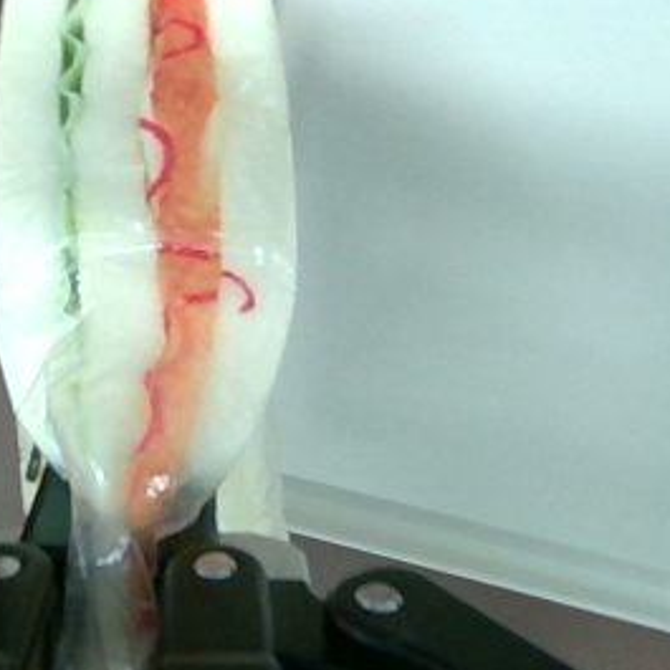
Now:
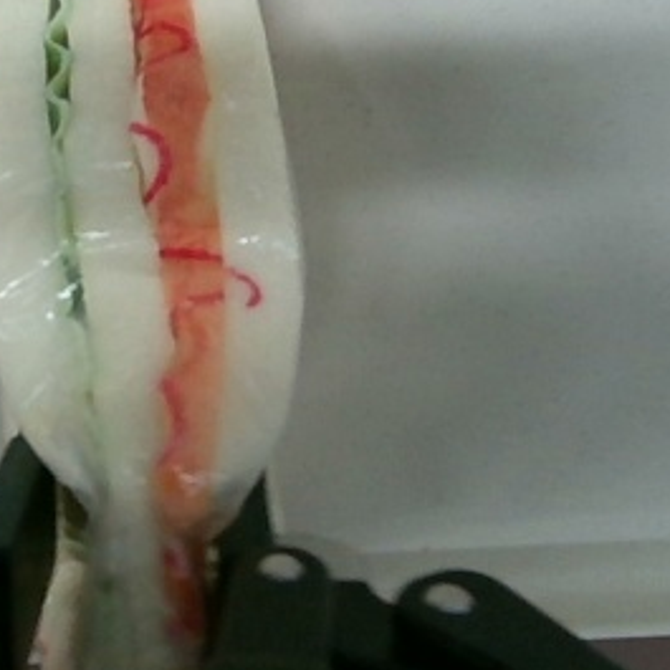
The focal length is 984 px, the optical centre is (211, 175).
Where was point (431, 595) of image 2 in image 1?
on the gripper
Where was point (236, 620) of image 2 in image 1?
on the gripper
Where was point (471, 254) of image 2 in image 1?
out of view
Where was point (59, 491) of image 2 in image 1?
on the gripper
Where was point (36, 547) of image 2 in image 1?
on the gripper
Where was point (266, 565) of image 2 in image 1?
on the gripper
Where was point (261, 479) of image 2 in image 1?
on the gripper
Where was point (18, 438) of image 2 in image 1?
on the gripper
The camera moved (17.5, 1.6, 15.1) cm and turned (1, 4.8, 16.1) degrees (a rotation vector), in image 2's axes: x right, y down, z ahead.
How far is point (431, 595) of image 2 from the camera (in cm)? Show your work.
Same point in image 1: it moves with the camera, so can't triangulate
Depth by eye ≈ 10.9 cm
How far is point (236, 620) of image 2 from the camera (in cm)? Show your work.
Same point in image 1: it moves with the camera, so can't triangulate
Depth by eye ≈ 10.7 cm
